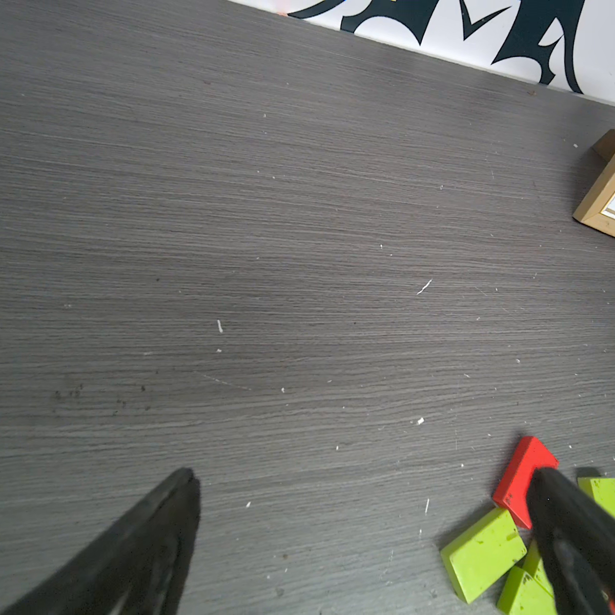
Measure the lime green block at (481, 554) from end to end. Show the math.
Real size ≈ 6.1 cm
Edge pixels: (451, 580), (516, 526)
Apparent size = √((516 - 451)² + (580 - 526)²) = 85 px
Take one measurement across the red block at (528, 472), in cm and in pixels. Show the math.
Real size ≈ 6.0 cm
Edge pixels: (511, 514), (541, 442)
Apparent size = √((541 - 511)² + (514 - 442)²) = 78 px
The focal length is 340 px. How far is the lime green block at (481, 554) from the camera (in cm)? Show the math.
Distance = focal length · real size / apparent size = 340 · 6.1 / 85 = 24.4 cm
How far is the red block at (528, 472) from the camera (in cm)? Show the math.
Distance = focal length · real size / apparent size = 340 · 6.0 / 78 = 26.2 cm
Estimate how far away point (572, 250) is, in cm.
41.4
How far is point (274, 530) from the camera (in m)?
0.229
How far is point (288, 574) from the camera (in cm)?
22.2
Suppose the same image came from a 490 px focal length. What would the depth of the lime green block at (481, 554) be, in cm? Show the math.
Distance = focal length · real size / apparent size = 490 · 6.1 / 85 = 35.2 cm
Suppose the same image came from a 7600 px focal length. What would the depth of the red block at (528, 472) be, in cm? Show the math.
Distance = focal length · real size / apparent size = 7600 · 6.0 / 78 = 584.6 cm
